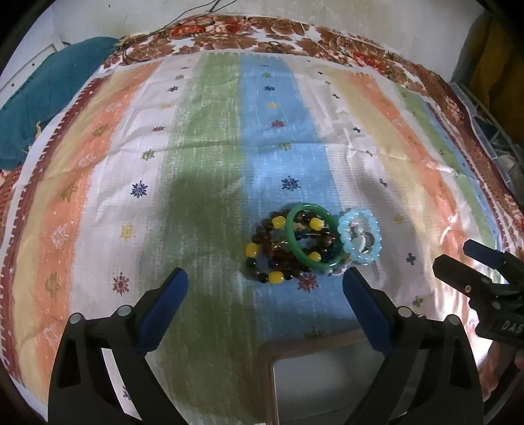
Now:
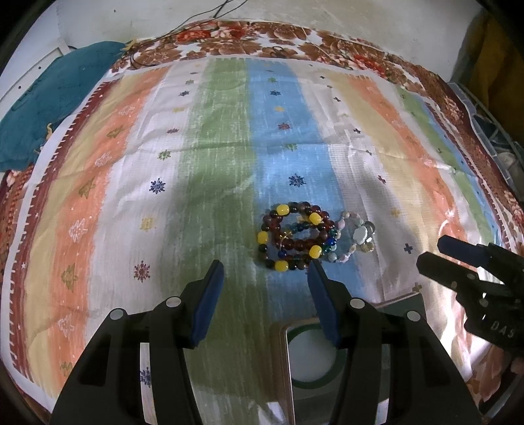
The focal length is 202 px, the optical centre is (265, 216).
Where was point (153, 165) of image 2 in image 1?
[135, 166]
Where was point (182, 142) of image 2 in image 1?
[167, 141]
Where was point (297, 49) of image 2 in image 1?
[295, 44]
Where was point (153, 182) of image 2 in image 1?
[134, 185]
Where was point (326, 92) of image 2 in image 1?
[323, 88]
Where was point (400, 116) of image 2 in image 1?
[401, 115]
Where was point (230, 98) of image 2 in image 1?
[220, 94]
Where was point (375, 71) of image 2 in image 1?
[375, 68]
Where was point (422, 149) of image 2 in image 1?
[424, 150]
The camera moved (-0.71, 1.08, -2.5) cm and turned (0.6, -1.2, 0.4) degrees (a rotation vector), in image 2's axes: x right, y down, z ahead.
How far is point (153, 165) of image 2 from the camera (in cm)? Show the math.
Match in image 1: (135, 166)
Lens distortion: too large to triangulate
Depth by eye ~ 25.1 cm
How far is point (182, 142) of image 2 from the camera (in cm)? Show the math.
Match in image 1: (167, 141)
Lens distortion: too large to triangulate
Depth by eye ~ 27.8 cm
